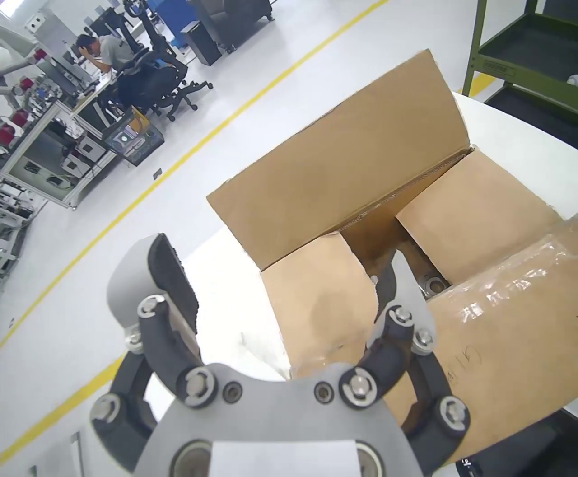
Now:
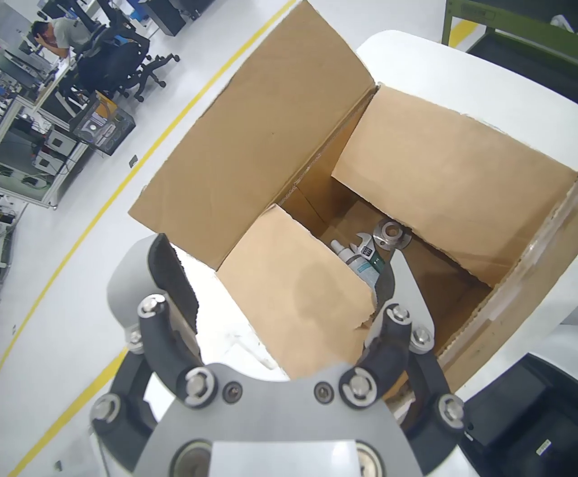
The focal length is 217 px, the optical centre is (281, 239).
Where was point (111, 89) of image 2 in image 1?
[145, 106]
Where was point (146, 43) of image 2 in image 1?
[184, 69]
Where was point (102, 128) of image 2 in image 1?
[133, 141]
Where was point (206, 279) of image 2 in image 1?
[226, 292]
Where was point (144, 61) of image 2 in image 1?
[180, 85]
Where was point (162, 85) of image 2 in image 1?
[194, 108]
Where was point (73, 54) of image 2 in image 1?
[114, 70]
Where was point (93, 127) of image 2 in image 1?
[124, 138]
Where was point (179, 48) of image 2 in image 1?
[213, 77]
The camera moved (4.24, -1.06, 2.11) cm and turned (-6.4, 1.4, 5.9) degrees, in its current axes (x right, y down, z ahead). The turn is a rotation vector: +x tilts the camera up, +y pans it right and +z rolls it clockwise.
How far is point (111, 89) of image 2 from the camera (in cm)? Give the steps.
Same point in image 1: (145, 106)
Lens distortion: too large to triangulate
Depth by eye ~ 235.3 cm
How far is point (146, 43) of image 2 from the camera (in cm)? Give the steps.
Same point in image 1: (184, 69)
Lens distortion: too large to triangulate
Depth by eye ~ 200.3 cm
